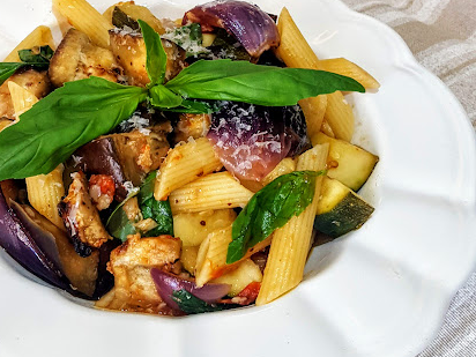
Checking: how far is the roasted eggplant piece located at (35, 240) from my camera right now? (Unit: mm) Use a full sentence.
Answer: From the lens, the roasted eggplant piece located at (35, 240) is about 387 mm away.
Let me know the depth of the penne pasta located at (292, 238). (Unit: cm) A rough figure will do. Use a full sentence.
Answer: Relative to the camera, the penne pasta located at (292, 238) sits at a depth of 39 cm.
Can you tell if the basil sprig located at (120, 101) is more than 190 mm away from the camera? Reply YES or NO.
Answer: YES
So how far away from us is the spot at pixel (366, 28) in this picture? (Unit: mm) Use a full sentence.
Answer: The spot at pixel (366, 28) sits 474 mm from the camera.
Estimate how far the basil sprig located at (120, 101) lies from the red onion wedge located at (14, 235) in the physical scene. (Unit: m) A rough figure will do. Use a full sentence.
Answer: The Euclidean distance from the red onion wedge located at (14, 235) to the basil sprig located at (120, 101) measures 0.06 m.
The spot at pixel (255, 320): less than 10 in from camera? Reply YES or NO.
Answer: NO
